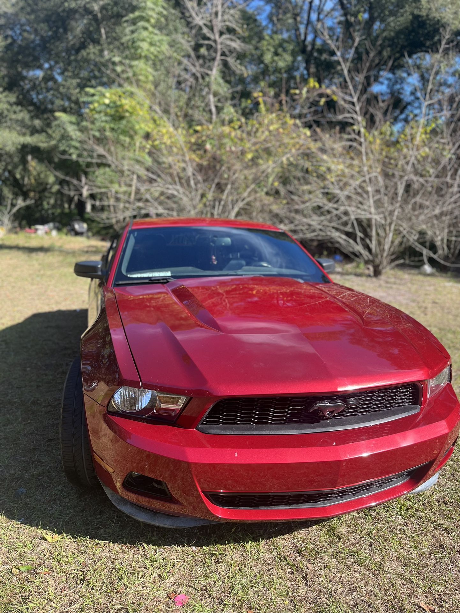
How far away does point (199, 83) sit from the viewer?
13445 mm

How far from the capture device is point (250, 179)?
10.2 m

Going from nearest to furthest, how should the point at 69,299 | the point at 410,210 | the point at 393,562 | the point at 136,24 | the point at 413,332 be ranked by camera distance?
the point at 393,562, the point at 413,332, the point at 69,299, the point at 410,210, the point at 136,24

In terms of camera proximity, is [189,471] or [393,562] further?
[393,562]

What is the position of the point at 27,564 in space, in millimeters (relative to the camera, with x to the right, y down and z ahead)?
(-857, 1090, 1909)

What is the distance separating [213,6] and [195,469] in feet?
43.3

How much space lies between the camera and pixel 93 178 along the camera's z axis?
48.4 ft

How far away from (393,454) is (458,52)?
11623 millimetres

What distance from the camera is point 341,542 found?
82.7 inches

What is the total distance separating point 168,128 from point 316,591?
9.66m

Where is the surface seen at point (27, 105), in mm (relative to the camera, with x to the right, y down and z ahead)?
(-11208, -11155, 25016)

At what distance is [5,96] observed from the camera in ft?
76.7

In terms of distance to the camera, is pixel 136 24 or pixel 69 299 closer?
pixel 69 299

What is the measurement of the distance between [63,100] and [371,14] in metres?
15.8

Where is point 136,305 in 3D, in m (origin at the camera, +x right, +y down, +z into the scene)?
(-0.52, -0.01, 2.49)

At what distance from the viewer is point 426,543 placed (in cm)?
211

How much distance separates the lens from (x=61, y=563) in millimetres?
1922

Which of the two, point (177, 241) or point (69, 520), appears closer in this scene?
point (69, 520)

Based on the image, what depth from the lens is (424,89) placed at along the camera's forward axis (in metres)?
10.5

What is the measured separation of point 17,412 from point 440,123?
376 inches

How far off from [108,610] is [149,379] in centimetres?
88

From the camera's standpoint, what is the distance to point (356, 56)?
14.2 metres

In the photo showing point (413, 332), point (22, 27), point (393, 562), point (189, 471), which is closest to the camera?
point (189, 471)
